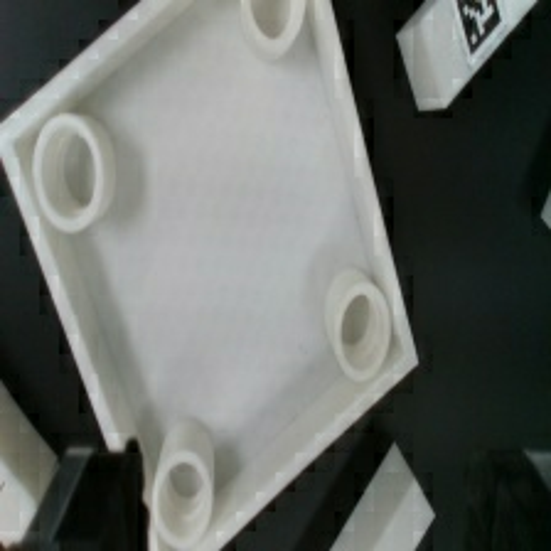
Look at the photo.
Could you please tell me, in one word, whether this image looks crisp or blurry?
Blurry
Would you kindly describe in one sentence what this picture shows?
A square white tray-like piece with a raised rim and a hollow round post near each corner lies on a dark surface, with several white blocks partly in view around it.
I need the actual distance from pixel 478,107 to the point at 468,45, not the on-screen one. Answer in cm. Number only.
4.3
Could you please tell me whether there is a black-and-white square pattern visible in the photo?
Yes, near the top right.
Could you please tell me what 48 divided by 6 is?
It is 8.
